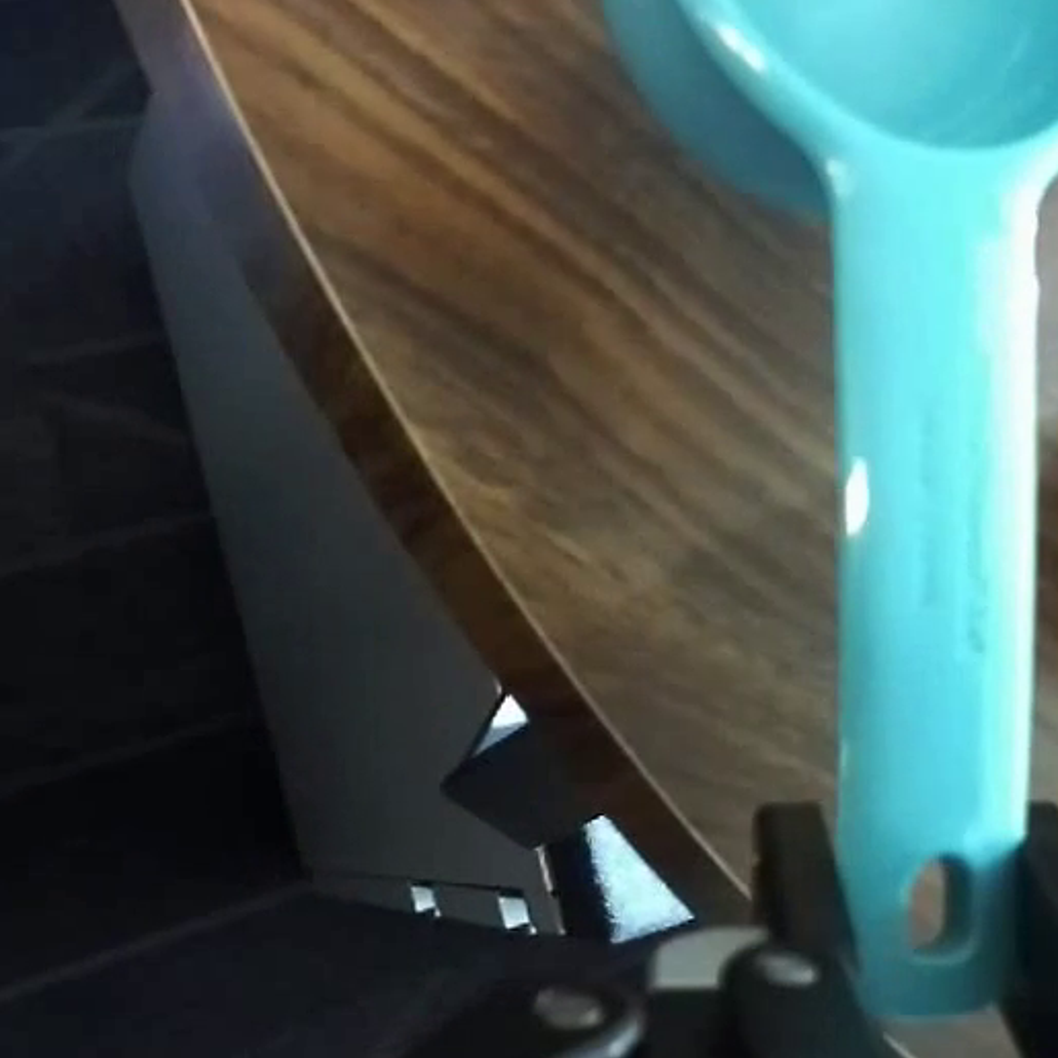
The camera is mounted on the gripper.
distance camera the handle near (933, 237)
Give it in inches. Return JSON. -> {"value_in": 5.9}
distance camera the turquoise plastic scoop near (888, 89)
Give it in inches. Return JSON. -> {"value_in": 6.6}
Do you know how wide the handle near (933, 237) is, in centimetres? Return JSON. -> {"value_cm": 1.9}
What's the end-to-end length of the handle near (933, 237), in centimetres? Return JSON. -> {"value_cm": 8.6}
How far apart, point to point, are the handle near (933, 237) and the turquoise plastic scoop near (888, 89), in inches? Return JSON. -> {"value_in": 1.1}
